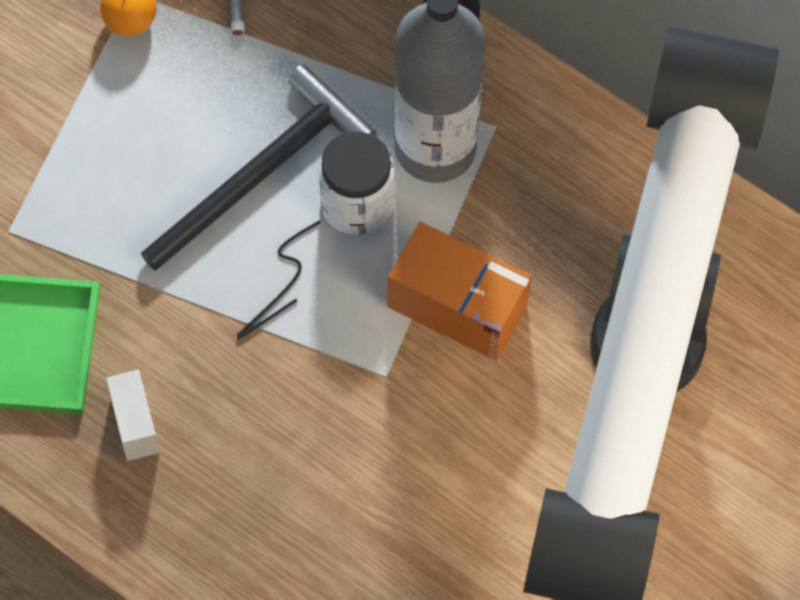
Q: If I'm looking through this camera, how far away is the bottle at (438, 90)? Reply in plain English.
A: The photo places the bottle at (438, 90) at a depth of 2.46 meters.
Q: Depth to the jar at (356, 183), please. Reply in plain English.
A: The camera depth at the jar at (356, 183) is 2.54 meters.
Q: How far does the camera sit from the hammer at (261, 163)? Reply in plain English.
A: The distance from the camera to the hammer at (261, 163) is 2.63 meters.
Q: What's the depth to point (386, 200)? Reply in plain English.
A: Point (386, 200) sits 2.58 meters from the camera.
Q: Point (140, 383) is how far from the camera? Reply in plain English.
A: The distance from the camera to point (140, 383) is 2.50 meters.
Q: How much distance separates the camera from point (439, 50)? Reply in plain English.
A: The camera sees point (439, 50) at a depth of 2.42 meters.
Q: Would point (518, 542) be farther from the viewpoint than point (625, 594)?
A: yes
